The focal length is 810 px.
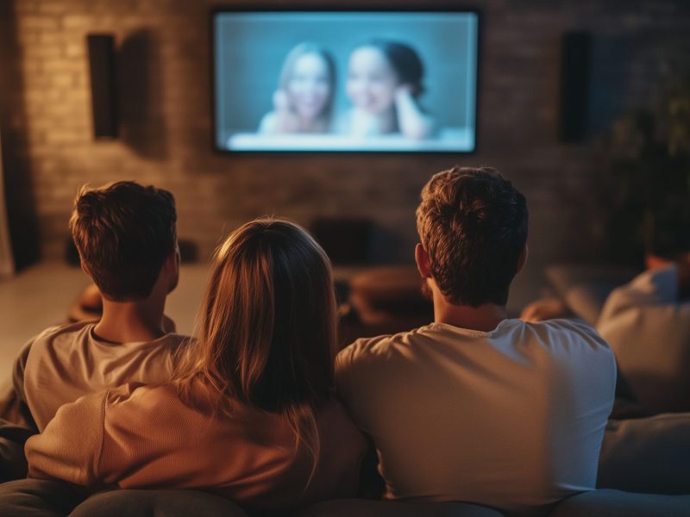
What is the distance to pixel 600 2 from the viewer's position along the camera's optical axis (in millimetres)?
6047

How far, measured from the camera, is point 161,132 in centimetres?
630

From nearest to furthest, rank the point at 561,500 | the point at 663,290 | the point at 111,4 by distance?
the point at 561,500
the point at 663,290
the point at 111,4

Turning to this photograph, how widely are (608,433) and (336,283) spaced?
2464mm

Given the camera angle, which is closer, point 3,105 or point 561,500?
point 561,500

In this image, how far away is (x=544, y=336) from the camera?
142 cm

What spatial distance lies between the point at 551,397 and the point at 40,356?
965 mm

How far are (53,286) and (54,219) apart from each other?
956 mm

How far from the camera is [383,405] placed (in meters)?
1.41

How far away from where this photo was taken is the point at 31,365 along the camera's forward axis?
1.58m

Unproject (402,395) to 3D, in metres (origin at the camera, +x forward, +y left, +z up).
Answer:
(1.40, -0.10, -0.24)

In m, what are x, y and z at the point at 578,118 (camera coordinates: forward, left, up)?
(6.07, -1.75, 1.05)

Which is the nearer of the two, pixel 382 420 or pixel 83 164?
pixel 382 420

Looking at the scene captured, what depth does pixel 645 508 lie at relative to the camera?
1271 millimetres

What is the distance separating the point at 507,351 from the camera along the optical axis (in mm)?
1387

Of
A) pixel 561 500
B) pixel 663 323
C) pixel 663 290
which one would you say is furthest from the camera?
pixel 663 290

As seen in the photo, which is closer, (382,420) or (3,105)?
(382,420)

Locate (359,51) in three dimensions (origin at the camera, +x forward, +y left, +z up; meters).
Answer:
(6.18, -0.11, 1.58)

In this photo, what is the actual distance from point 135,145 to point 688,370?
16.4 ft

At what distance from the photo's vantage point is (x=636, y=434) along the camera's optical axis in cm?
159

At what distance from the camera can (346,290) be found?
162 inches

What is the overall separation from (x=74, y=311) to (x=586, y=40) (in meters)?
4.46

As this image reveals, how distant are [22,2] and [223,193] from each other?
2.07 meters
